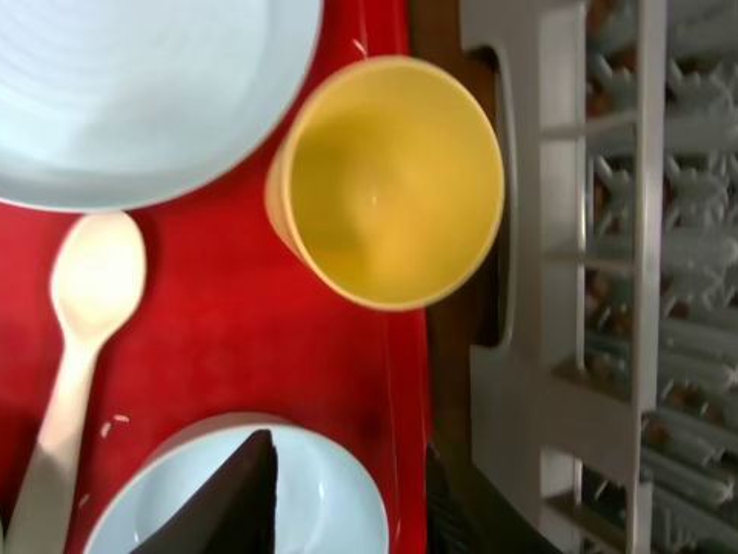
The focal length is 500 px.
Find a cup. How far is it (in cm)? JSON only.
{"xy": [392, 185], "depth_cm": 22.0}
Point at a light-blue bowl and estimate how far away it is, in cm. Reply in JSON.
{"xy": [325, 493], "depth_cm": 24.1}
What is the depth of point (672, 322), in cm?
27.8
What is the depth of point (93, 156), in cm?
19.7
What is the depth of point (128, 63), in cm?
19.8
